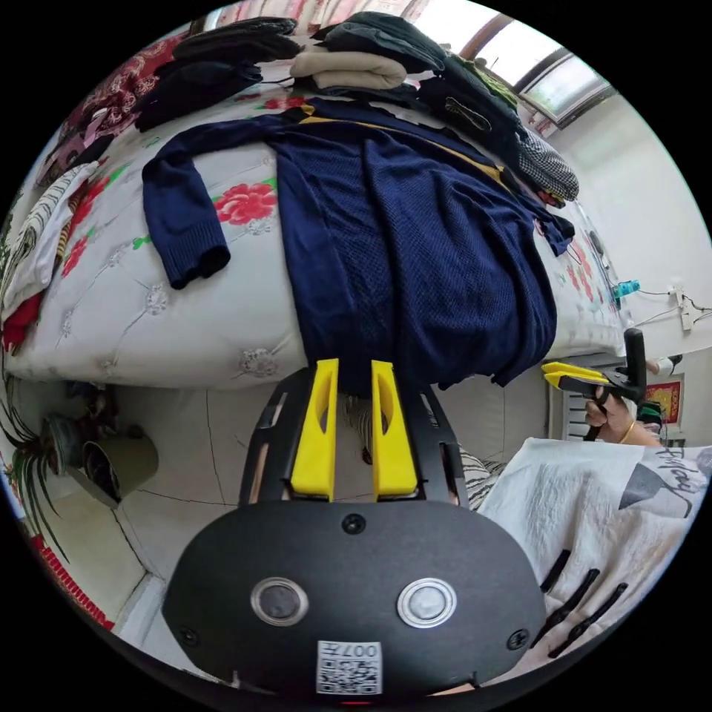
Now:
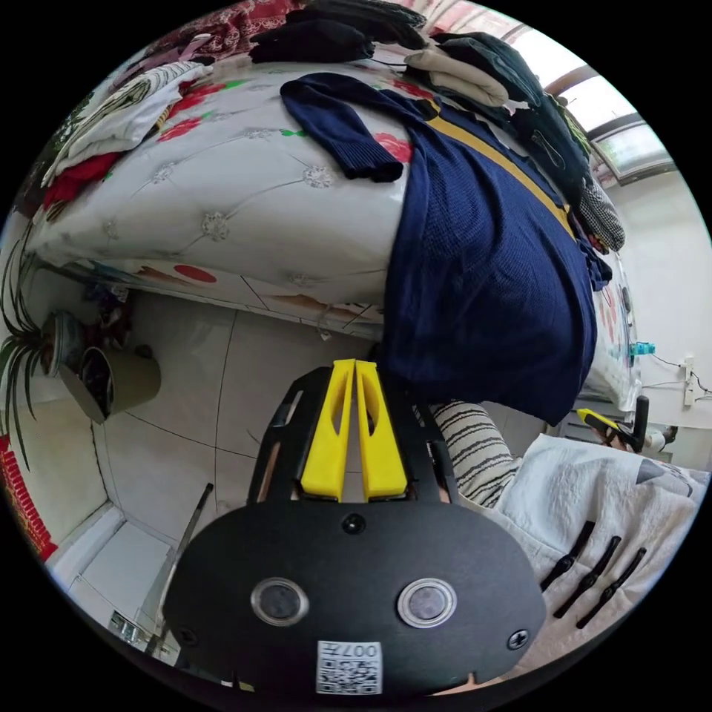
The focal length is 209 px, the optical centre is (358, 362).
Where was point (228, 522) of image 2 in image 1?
on the gripper
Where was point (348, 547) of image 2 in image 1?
on the gripper
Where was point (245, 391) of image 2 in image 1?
[234, 445]
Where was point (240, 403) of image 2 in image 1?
[233, 458]
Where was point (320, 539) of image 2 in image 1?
on the gripper
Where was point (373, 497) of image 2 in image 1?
on the gripper
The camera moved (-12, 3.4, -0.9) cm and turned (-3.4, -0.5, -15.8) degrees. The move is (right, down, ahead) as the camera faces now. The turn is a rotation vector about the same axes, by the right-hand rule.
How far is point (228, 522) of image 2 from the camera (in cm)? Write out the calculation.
Same point in image 1: it moves with the camera, so can't triangulate
Estimated depth ≈ 4.2 cm
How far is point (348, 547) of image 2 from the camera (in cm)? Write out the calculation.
Same point in image 1: it moves with the camera, so can't triangulate
Estimated depth ≈ 4.0 cm
